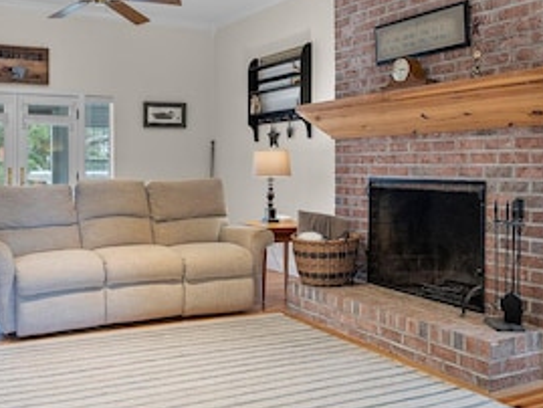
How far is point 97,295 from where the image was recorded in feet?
12.8

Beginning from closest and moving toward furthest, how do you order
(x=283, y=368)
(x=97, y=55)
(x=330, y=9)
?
1. (x=283, y=368)
2. (x=330, y=9)
3. (x=97, y=55)

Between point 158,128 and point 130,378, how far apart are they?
4.30m

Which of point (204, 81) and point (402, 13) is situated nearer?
point (402, 13)

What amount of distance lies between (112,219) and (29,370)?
4.80ft

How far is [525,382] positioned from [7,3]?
223 inches

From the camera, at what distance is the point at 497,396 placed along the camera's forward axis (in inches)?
119

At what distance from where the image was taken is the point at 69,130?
6.48m

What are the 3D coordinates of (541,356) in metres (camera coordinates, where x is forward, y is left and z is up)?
(3.27, -1.35, -0.76)

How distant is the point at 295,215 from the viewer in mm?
5894

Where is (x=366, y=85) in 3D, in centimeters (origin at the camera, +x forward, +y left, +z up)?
(443, -66, 85)

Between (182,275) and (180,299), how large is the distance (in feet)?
0.54

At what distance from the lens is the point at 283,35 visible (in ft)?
19.6

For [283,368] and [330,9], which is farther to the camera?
[330,9]

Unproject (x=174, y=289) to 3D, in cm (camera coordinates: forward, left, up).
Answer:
(416, 68, -58)

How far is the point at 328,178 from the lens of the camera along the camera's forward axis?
539 cm

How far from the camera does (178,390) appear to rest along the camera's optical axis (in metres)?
2.94

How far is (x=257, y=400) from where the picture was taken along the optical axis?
2841 mm

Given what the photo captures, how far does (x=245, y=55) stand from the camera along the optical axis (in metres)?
6.64

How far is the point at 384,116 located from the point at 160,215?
5.90 ft

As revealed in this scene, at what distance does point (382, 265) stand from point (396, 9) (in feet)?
5.70

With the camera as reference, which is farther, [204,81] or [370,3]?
[204,81]

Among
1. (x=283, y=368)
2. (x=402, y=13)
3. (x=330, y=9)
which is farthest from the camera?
(x=330, y=9)
